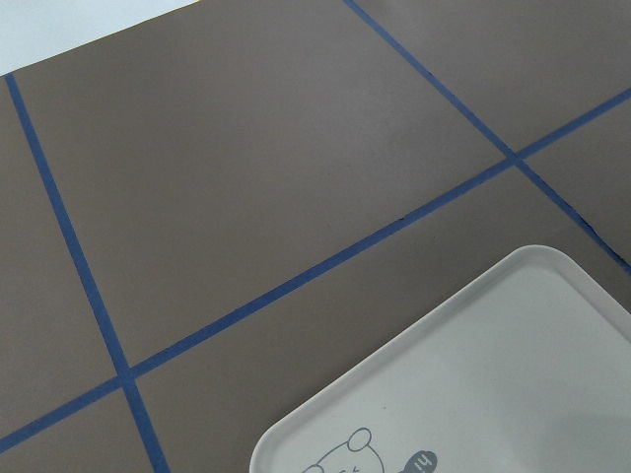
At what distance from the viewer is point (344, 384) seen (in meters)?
0.345

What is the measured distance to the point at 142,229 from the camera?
0.418 meters

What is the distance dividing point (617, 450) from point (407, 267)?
19.8 centimetres

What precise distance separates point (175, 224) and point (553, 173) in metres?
0.361

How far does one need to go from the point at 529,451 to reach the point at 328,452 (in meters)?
0.142

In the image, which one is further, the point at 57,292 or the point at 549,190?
the point at 549,190

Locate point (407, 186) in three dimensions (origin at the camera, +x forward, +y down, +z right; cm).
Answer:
(43.6, -5.0, 8.7)

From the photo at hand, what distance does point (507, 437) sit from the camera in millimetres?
328

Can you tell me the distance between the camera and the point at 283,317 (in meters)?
0.375

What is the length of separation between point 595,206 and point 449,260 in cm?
15.2

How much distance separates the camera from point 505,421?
333mm

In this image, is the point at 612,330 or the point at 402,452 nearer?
the point at 402,452

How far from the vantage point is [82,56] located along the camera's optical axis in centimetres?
53.2

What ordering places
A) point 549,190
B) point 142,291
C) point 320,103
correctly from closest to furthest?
point 142,291, point 549,190, point 320,103

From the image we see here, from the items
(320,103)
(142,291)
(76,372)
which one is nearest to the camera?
(76,372)

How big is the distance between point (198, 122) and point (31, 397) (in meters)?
0.292

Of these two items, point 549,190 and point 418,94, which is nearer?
point 549,190

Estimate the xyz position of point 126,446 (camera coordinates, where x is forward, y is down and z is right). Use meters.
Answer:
(0.330, 0.150, -0.136)

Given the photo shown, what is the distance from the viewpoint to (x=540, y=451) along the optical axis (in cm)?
32.3

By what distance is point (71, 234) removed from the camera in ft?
1.367

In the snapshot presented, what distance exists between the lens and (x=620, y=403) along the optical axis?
1.106 ft

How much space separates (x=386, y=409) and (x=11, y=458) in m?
0.273

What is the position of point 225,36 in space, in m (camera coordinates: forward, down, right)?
(0.544, -0.240, -0.108)
